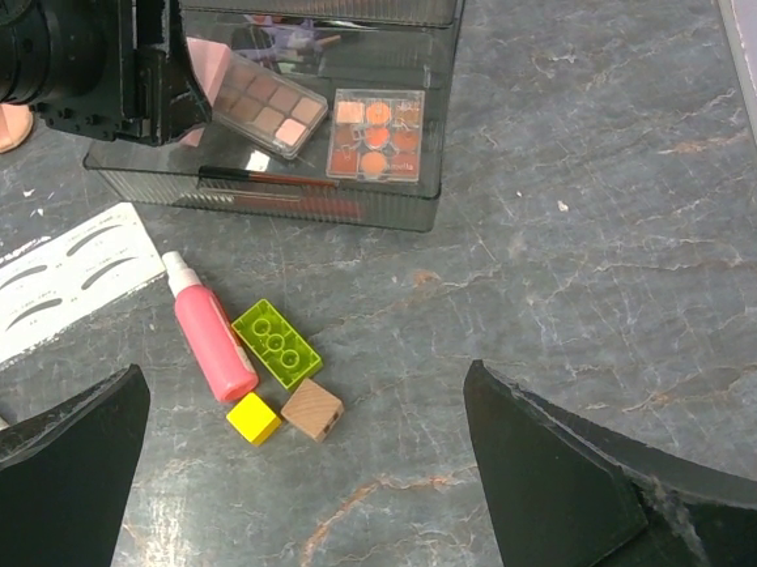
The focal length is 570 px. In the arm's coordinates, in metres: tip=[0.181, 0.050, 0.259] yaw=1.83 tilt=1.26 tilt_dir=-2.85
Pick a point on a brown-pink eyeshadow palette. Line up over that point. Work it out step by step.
Brown-pink eyeshadow palette: at (266, 105)
Going straight down, the gripper lands at: (353, 472)
Gap right in the picture ≈ -0.055 m
Gap up in the picture ≈ 0.263 m
Picture right, in the arm's axes = (cos(yaw), sin(yaw)) = (cos(1.83), sin(1.83)) = (-0.256, 0.967)
Picture up, in the arm's axes = (-sin(yaw), cos(yaw)) = (-0.967, -0.256)
Move = gap right × picture right + gap up × picture up = -0.055 × (-0.256, 0.967) + 0.263 × (-0.967, -0.256) = (-0.240, -0.121) m
New position = tip + move = (0.181, 0.050) + (-0.240, -0.121) = (-0.059, -0.071) m
Length of the move = √((-0.240)² + (-0.121)²) = 0.269 m
Already lined up (within 0.02 m)? 0.269 ≥ 0.02, so no
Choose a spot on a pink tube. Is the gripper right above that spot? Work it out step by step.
Pink tube: at (218, 353)
Going straight down, the gripper lands at: (353, 472)
Gap right in the picture ≈ -0.090 m
Gap up in the picture ≈ 0.079 m
Picture right, in the arm's axes = (cos(yaw), sin(yaw)) = (cos(1.83), sin(1.83)) = (-0.256, 0.967)
Picture up, in the arm's axes = (-sin(yaw), cos(yaw)) = (-0.967, -0.256)
Move = gap right × picture right + gap up × picture up = -0.090 × (-0.256, 0.967) + 0.079 × (-0.967, -0.256) = (-0.053, -0.107) m
New position = tip + move = (0.181, 0.050) + (-0.053, -0.107) = (0.128, -0.057) m
Length of the move = √((-0.053)² + (-0.107)²) = 0.119 m
Lined up (within 0.02 m)? 0.119 ≥ 0.02, so no
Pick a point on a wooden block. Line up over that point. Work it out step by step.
Wooden block: at (311, 412)
Going straight down, the gripper lands at: (353, 472)
Gap right in the picture ≈ -0.025 m
Gap up in the picture ≈ 0.037 m
Picture right, in the arm's axes = (cos(yaw), sin(yaw)) = (cos(1.83), sin(1.83)) = (-0.256, 0.967)
Picture up, in the arm's axes = (-sin(yaw), cos(yaw)) = (-0.967, -0.256)
Move = gap right × picture right + gap up × picture up = -0.025 × (-0.256, 0.967) + 0.037 × (-0.967, -0.256) = (-0.029, -0.034) m
New position = tip + move = (0.181, 0.050) + (-0.029, -0.034) = (0.152, 0.016) m
Length of the move = √((-0.029)² + (-0.034)²) = 0.045 m
Already lined up (within 0.02 m)? 0.045 ≥ 0.02, so no
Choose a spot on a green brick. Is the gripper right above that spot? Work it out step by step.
Green brick: at (266, 332)
Going straight down, the gripper lands at: (353, 472)
Gap right in the picture ≈ -0.059 m
Gap up in the picture ≈ 0.096 m
Picture right, in the arm's axes = (cos(yaw), sin(yaw)) = (cos(1.83), sin(1.83)) = (-0.256, 0.967)
Picture up, in the arm's axes = (-sin(yaw), cos(yaw)) = (-0.967, -0.256)
Move = gap right × picture right + gap up × picture up = -0.059 × (-0.256, 0.967) + 0.096 × (-0.967, -0.256) = (-0.078, -0.082) m
New position = tip + move = (0.181, 0.050) + (-0.078, -0.082) = (0.103, -0.032) m
Length of the move = √((-0.078)² + (-0.082)²) = 0.113 m
Lined up (within 0.02 m)? 0.113 ≥ 0.02, so no
